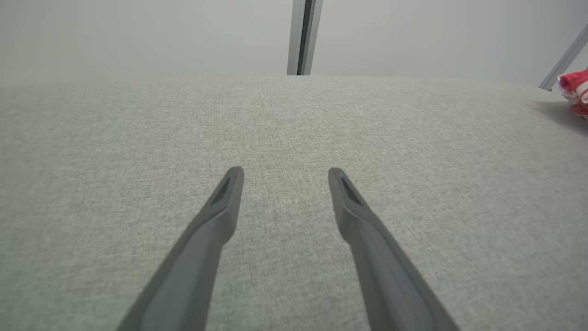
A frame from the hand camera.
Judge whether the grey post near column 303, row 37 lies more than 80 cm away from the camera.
No
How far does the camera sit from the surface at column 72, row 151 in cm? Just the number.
15.7
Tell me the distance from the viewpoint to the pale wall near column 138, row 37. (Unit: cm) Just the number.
48.1
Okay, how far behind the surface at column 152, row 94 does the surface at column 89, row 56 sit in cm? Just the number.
24.4
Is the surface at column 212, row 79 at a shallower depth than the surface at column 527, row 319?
No
